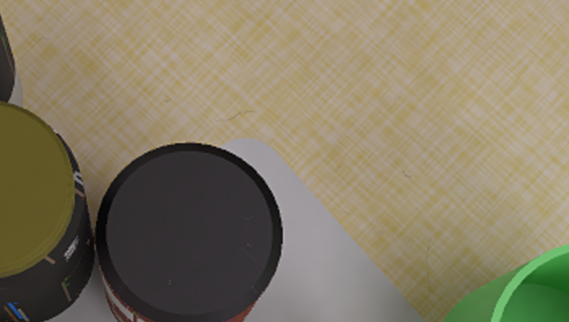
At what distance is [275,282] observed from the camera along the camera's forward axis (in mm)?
608

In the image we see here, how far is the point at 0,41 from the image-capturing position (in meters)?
0.52

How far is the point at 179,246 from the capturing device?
48.4 centimetres

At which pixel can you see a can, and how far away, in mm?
(186, 246), 484 mm

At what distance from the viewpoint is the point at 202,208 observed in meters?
0.49

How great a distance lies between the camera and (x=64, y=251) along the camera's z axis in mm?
472

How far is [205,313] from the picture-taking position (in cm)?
48.0
